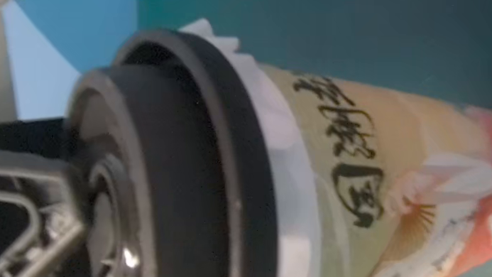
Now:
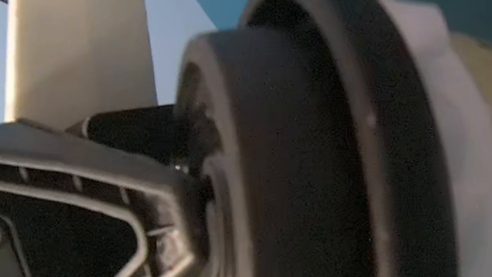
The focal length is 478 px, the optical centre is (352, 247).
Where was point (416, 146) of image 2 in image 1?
moved
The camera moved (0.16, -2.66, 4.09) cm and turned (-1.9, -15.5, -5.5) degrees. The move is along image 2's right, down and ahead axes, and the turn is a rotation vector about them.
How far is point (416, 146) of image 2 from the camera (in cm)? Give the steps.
In image 1: it moved, so can't triangulate
Depth by eye ≈ 6.1 cm
